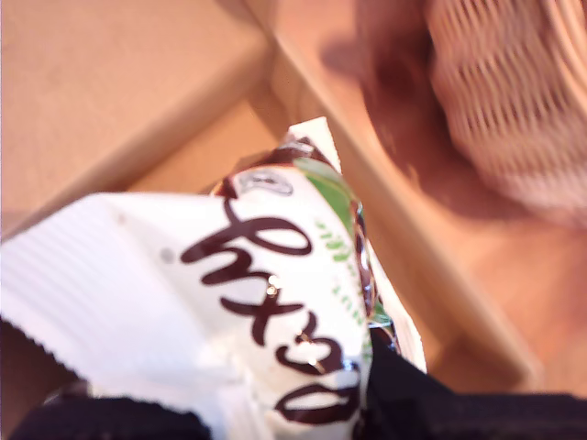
> Estimate the true distance between pixel (317, 361) and pixel (478, 245). Use a full sentence.
Pixel (317, 361) and pixel (478, 245) are 0.210 m apart.
> Which has more distance from the camera: pixel (83, 122) or pixel (317, 361)? Use a full sentence.
Between pixel (83, 122) and pixel (317, 361), the one that lies farther from the camera is pixel (83, 122).
> Could you estimate how far pixel (204, 341) is from the camera? Use a full sentence.
Relative to the camera, pixel (204, 341) sits at a depth of 0.066 m.
> Tell me the distance from the viewpoint to pixel (503, 294). Use a full sentence.
The range from the camera to pixel (503, 294) is 0.256 m.
> how much behind pixel (149, 93) is pixel (390, 43)
Use a full sentence.
Relative to the camera, pixel (390, 43) is deeper than pixel (149, 93) by 0.076 m.
